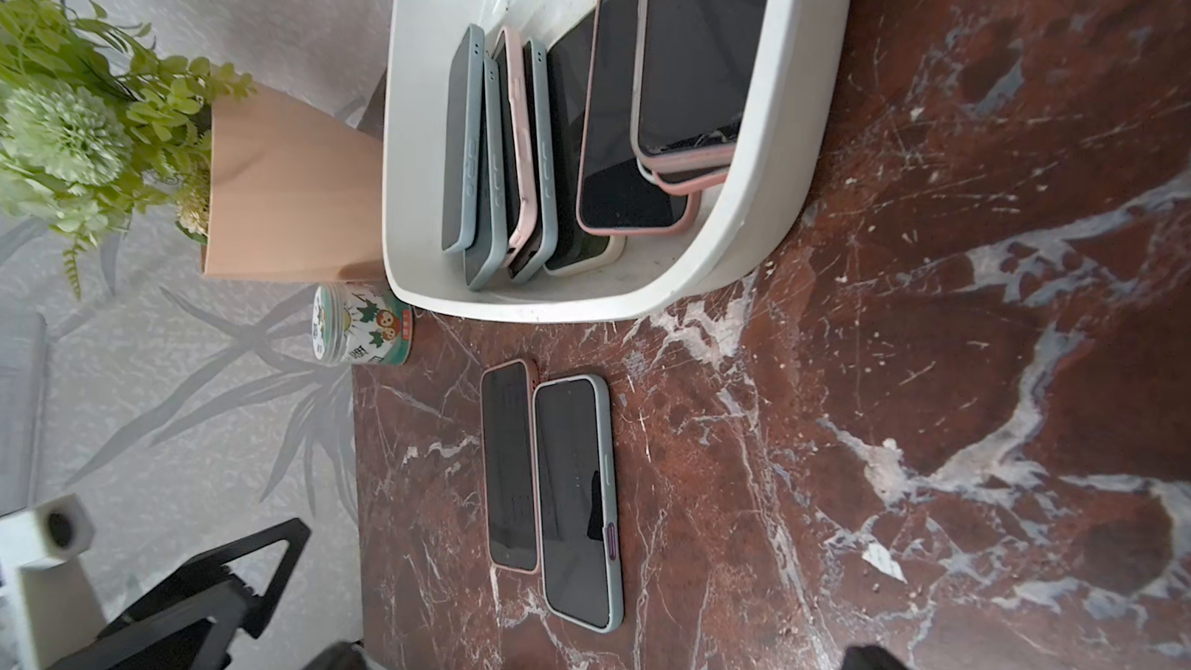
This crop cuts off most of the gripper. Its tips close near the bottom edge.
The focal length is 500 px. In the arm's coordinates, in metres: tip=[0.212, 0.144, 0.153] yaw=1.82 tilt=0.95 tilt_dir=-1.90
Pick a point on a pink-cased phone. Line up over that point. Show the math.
Pink-cased phone: pixel (517, 94)
Where the gripper would land: (900, 520)
Gap right in the image ~ -0.224 m
Gap up in the image ~ 0.231 m
Image right, in the arm's axes = (cos(yaw), sin(yaw)) = (cos(1.82), sin(1.82)) = (-0.247, 0.969)
Image up, in the arm's axes = (-sin(yaw), cos(yaw)) = (-0.969, -0.247)
Move = gap right * image right + gap up * image up = -0.224 * (-0.247, 0.969) + 0.231 * (-0.969, -0.247) = (-0.169, -0.274) m
New position = tip + move = (0.212, 0.144) + (-0.169, -0.274) = (0.043, -0.130) m
Distance to move = sqrt((-0.169)**2 + (-0.274)**2) = 0.322 m
Already lined up (within 0.02 m)? 0.322 >= 0.02, so no
